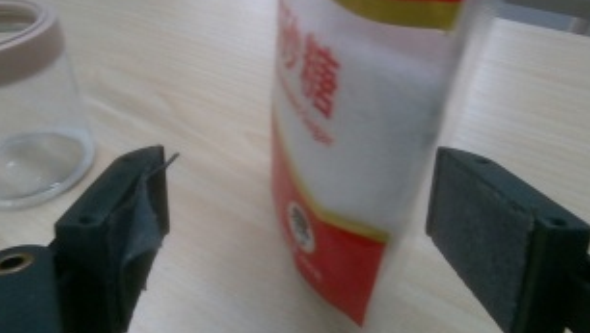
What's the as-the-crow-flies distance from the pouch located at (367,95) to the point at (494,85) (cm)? 28.8
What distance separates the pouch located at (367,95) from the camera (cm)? 11.8
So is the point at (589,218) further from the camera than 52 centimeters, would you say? No
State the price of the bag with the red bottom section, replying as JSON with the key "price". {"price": "cannot tell from the photo"}
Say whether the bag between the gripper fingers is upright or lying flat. Standing upright
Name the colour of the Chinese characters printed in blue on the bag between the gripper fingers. The characters on the bag are red, not blue.
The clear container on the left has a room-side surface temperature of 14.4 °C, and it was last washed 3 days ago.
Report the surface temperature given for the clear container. The clear container's surface temperature is given as 14.4 °C.
